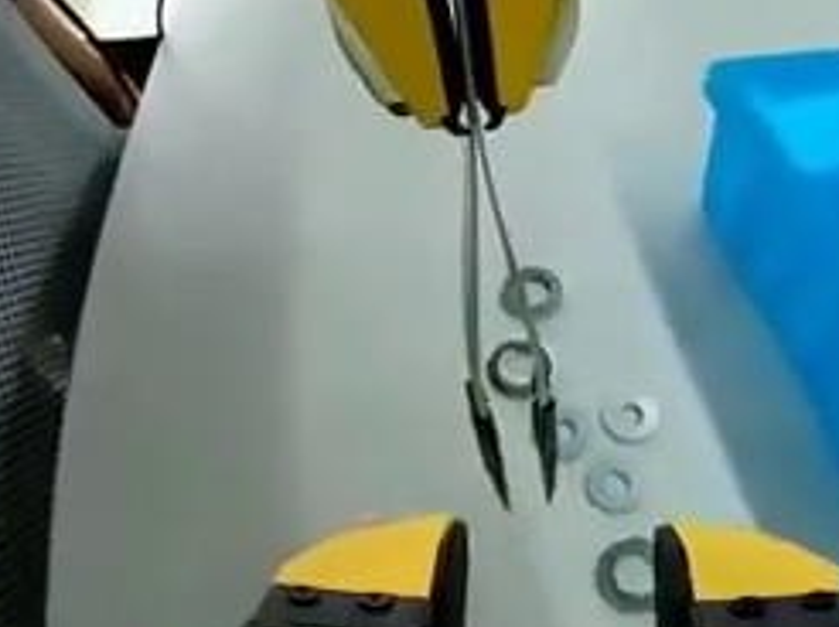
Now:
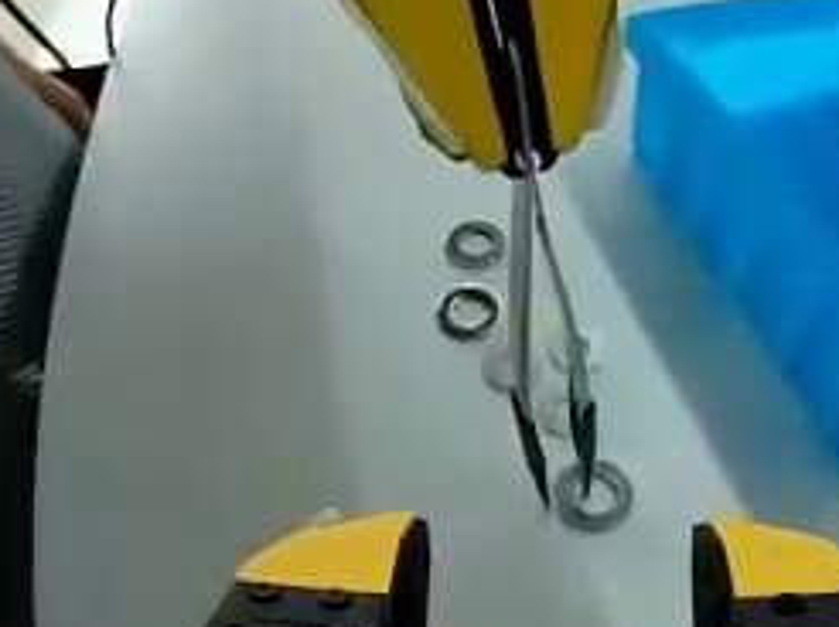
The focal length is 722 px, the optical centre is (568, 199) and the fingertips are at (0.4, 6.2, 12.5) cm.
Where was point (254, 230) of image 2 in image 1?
[299, 241]
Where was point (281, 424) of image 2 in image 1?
[314, 456]
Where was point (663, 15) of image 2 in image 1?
[744, 63]
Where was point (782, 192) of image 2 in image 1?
out of view
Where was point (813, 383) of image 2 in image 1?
out of view
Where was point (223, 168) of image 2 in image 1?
[270, 170]
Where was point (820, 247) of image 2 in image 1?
out of view
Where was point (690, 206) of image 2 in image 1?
[759, 271]
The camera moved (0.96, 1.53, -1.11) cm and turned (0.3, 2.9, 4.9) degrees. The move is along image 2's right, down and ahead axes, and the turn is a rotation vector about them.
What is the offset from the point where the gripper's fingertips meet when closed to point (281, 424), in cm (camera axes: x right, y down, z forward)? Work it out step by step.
Same point in image 1: (314, 456)
Lens distortion: too large to triangulate
Depth ≈ 17.8 cm
Right of the camera ≈ -7.8 cm
Down from the camera ≈ 6.1 cm
Offset = (right, down, depth) − fingertips = (-7.8, 6.1, 17.8) − (0.4, 6.2, 12.5) = (-8.2, -0.1, 5.3) cm
Between the fingers? no
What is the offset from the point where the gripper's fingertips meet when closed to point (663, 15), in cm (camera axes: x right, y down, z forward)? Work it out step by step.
Same point in image 1: (744, 63)
Lens distortion: small
Without the rotation = (744, 63) rotated by (-0.3, -2.9, -4.9) degrees = (694, 56)
Parallax in y = 56 − 15 = 41 px
Pixels from centre = 56 − 199 = -143 px
Depth = (focal length × move down − pixels from centre × move ahead) ÷ parallax = (722 × 1.53 − (-143) × (-1.11)) ÷ 41 = (1104.66 − 158.73) ÷ 41 = 945.93 ÷ 41 = 23.1 cm
Right of the camera ≈ 3.1 cm
Down from the camera ≈ -6.1 cm
Offset = (right, down, depth) − fingertips = (3.1, -6.1, 23.1) − (0.4, 6.2, 12.5) = (2.7, -12.3, 10.6) cm
Between the fingers? no
